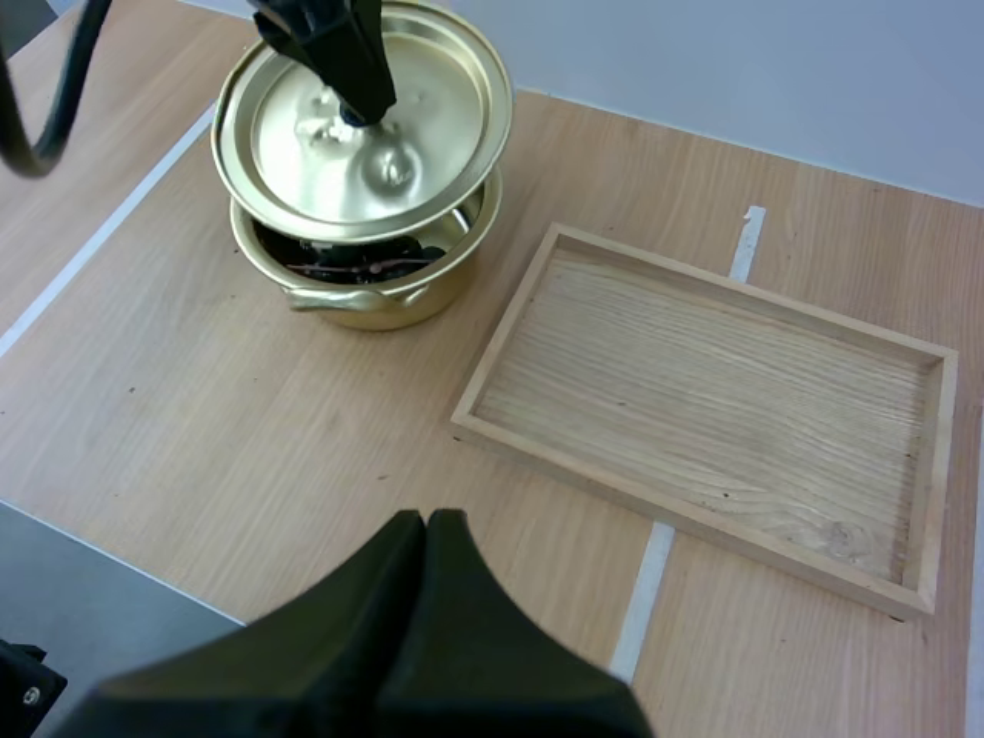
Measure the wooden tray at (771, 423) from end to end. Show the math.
Actual span ≈ 26.2 cm
Edges: (504, 314), (944, 492)
Apparent span = sqrt((944 - 504)^2 + (492 - 314)^2) = 475 px
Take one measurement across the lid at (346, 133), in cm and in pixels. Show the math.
Actual span ≈ 16.2 cm
Edges: (220, 174), (508, 81)
Apparent span = sqrt((508 - 220)^2 + (174 - 81)^2) = 303 px
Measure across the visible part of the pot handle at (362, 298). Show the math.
Actual span ≈ 7.6 cm
Edges: (288, 300), (422, 297)
Apparent span = sqrt((422 - 288)^2 + (300 - 297)^2) = 134 px
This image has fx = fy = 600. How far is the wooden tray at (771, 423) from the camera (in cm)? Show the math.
Depth = focal length * actual span / apparent span = 600 * 26.2 / 475 = 33.1 cm
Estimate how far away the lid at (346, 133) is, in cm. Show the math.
Depth = focal length * actual span / apparent span = 600 * 16.2 / 303 = 32.1 cm
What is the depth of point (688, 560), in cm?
32.5
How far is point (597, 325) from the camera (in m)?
0.39
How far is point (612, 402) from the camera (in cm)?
36.0
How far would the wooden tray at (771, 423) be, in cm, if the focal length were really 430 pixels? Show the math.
Depth = focal length * actual span / apparent span = 430 * 26.2 / 475 = 23.7 cm
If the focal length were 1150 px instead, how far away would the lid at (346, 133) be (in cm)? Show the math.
Depth = focal length * actual span / apparent span = 1150 * 16.2 / 303 = 61.5 cm
